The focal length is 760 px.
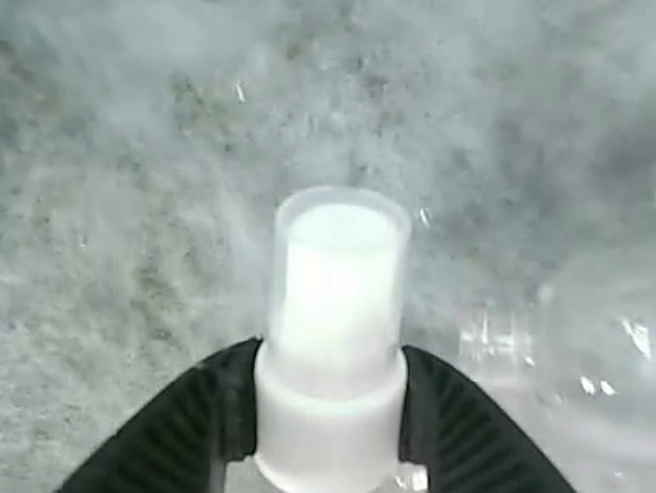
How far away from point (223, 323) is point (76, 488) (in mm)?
94

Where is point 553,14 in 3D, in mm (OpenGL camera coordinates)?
(41, 42, -137)

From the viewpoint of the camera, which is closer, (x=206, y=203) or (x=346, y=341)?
(x=346, y=341)

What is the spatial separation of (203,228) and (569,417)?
0.329 ft

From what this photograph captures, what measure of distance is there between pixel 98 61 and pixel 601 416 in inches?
5.50

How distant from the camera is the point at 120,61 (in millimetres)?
152

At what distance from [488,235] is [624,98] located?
0.040 meters

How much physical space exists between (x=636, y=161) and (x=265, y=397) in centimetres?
8.8

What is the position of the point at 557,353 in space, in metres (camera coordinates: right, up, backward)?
(0.054, -0.025, -0.180)

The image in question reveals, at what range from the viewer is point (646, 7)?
0.441ft

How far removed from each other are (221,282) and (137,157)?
3.6 centimetres

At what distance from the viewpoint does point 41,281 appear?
0.187 m

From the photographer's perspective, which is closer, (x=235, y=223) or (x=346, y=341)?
(x=346, y=341)

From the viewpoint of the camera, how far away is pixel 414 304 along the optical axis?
178 mm

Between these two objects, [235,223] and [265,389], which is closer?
[265,389]

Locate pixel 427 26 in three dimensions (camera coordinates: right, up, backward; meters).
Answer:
(0.018, 0.041, -0.141)

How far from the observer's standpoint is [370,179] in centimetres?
16.0

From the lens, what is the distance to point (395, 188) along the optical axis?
0.528ft

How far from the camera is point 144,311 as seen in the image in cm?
18.8

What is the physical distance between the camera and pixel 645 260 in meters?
0.164

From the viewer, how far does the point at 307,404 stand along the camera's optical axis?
11.7 centimetres
